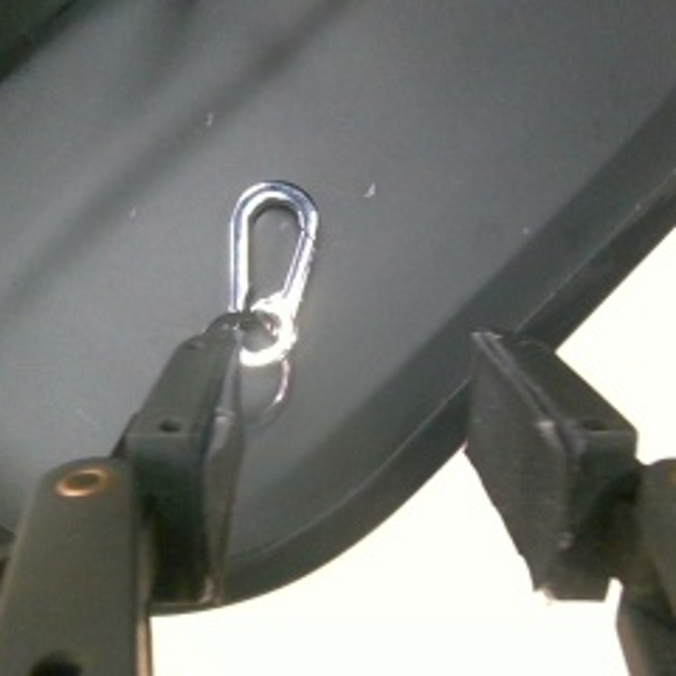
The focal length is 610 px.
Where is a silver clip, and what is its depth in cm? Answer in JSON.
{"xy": [271, 192], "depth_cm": 16.8}
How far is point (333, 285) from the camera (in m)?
0.168
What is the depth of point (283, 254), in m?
0.167
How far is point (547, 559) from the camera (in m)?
0.076
